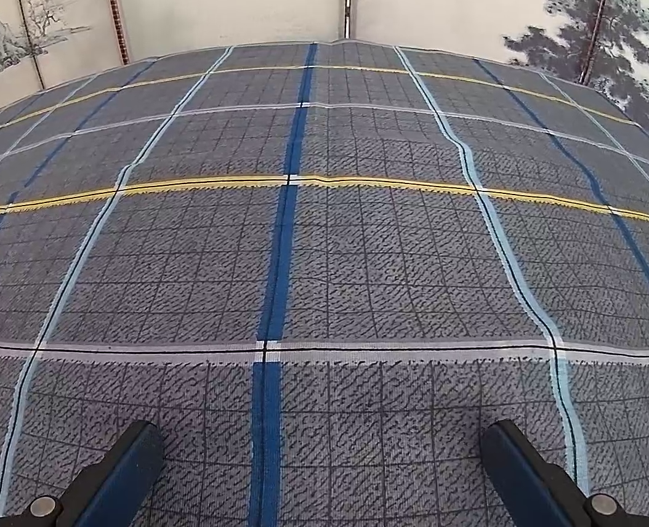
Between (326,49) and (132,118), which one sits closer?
(132,118)

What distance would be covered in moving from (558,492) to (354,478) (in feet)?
0.194

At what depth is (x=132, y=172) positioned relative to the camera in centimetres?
21.6

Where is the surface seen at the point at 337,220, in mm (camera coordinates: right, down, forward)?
(6, -20, 178)

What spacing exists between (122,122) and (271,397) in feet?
0.920

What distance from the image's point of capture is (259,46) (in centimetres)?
42.8

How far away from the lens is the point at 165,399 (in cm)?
11.5

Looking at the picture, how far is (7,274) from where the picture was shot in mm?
158

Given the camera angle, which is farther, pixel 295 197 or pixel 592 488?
pixel 295 197

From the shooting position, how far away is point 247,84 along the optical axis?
12.42 inches

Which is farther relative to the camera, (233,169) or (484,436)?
(233,169)

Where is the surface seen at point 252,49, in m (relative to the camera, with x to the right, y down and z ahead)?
(-0.089, -0.272, 0.417)

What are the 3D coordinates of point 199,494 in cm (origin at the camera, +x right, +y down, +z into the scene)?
(-3.8, 6.8, 9.3)

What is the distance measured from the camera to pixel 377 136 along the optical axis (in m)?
0.238

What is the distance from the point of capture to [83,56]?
0.734 metres

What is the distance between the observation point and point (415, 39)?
2.157 feet

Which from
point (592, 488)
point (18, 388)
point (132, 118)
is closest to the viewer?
point (592, 488)

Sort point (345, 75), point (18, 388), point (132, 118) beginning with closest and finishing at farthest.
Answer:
point (18, 388) → point (132, 118) → point (345, 75)

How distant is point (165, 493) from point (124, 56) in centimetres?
92.5

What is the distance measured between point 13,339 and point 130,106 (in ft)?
0.840

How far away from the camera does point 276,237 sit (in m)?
0.169

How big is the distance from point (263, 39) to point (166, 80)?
45.1 centimetres

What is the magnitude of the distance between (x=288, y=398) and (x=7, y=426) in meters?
0.118
